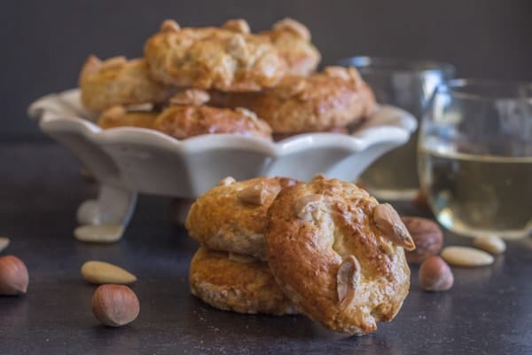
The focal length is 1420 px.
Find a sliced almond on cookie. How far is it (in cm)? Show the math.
Position in the image: (348, 280)
Edge pixels: (342, 307), (351, 255)
Span in the image = √((351 − 342)² + (307 − 255)²) = 53 px
True span ≈ 2.2 cm
Depth = focal length × true span / span in the image = 1420 × 2.2 / 53 = 58.9 cm
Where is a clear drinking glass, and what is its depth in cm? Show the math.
Position in the image: (407, 98)
Edge pixels: (393, 199), (403, 60)
Span in the image = √((403 − 393)² + (199 − 60)²) = 139 px
True span ≈ 8.7 cm
Depth = focal length × true span / span in the image = 1420 × 8.7 / 139 = 88.9 cm
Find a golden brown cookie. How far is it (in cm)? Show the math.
Position in the image: (339, 254)
Edge pixels: (285, 188), (390, 319)
Span in the image = √((390 − 285)² + (319 − 188)²) = 168 px
True span ≈ 7.1 cm
Depth = focal length × true span / span in the image = 1420 × 7.1 / 168 = 60.0 cm
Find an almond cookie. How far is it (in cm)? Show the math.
Position in the image: (307, 102)
Edge pixels: (211, 104), (374, 98)
Span in the image = √((374 − 211)² + (104 − 98)²) = 163 px
True span ≈ 8.6 cm
Depth = focal length × true span / span in the image = 1420 × 8.6 / 163 = 74.9 cm
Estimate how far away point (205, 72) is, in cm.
72.4
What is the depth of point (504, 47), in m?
1.151
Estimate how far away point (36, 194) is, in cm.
83.9
